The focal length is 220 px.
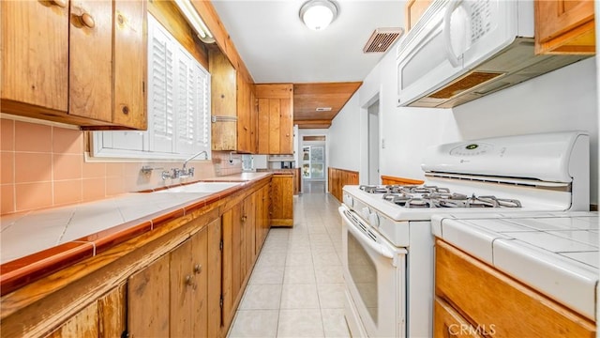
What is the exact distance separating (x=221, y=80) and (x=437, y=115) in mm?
2351

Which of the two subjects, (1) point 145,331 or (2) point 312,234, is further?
(2) point 312,234

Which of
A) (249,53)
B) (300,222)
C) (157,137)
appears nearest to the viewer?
(157,137)

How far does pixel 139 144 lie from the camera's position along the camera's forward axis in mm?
1465

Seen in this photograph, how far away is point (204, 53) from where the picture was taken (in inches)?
101

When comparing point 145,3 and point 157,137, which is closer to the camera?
point 145,3

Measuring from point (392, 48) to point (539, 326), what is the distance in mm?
3003

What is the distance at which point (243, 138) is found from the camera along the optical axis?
10.3ft

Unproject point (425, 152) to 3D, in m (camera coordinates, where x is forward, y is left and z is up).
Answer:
(1.66, -0.92, 0.12)

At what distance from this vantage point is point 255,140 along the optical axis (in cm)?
403

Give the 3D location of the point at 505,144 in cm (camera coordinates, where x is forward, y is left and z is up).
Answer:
(106, -97, 12)

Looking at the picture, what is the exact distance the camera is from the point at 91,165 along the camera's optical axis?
111 centimetres

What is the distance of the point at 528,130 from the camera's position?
3.45 feet

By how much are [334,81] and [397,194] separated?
3314 millimetres

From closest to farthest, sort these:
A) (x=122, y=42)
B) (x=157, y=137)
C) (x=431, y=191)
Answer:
(x=122, y=42) → (x=431, y=191) → (x=157, y=137)

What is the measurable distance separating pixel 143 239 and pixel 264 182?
2.41m

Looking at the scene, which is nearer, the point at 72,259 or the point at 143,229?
the point at 72,259

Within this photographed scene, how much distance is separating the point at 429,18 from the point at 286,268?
2.26 m

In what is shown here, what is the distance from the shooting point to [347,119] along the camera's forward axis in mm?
5492

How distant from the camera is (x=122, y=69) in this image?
0.92 meters

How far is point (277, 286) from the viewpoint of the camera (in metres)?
1.94

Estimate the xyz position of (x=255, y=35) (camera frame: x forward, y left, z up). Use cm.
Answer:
(258, 51, 153)

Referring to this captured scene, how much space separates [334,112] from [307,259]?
484 centimetres
